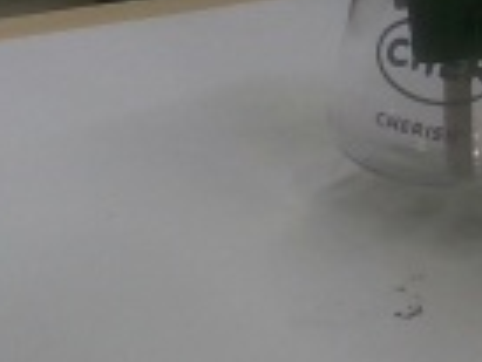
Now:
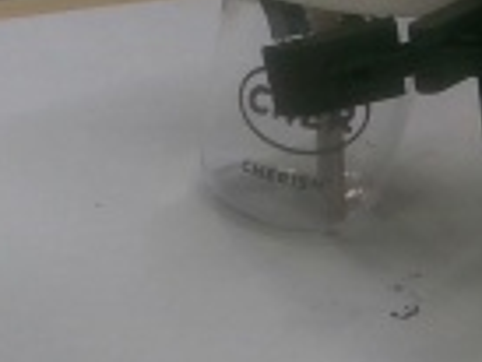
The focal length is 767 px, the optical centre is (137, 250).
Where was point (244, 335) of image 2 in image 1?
[251, 338]
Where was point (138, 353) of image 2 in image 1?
[148, 356]
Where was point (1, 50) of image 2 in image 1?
[11, 67]
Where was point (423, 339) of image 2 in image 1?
[427, 339]
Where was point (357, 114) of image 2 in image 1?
moved
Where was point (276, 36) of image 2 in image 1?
moved
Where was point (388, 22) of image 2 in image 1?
moved
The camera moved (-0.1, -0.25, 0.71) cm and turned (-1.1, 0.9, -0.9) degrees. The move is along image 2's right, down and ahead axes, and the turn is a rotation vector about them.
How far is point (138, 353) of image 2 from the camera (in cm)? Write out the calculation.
Same point in image 1: (148, 356)
Lens distortion: small
Without the rotation = (148, 356) rotated by (1.1, -0.9, 0.9) degrees = (134, 341)
Shift in y = 341 - 353 = -12 px
Pixels from centre = 341 - 250 = 91 px
Depth = (focal length * move down - pixels from centre * move ahead) / shift = (767 * (-0.25) - 91 * 0.71) / (-12) = (-191.75 - 64.61) / (-12) = -256.36 / (-12) = 21.4 cm
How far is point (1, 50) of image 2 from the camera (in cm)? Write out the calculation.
Same point in image 1: (11, 67)
Lens distortion: small
Without the rotation = (11, 67) rotated by (1.1, -0.9, 0.9) degrees = (1, 49)
Shift in y = 49 - 50 = -1 px, too small to triangulate
Depth ≈ 41.0 cm
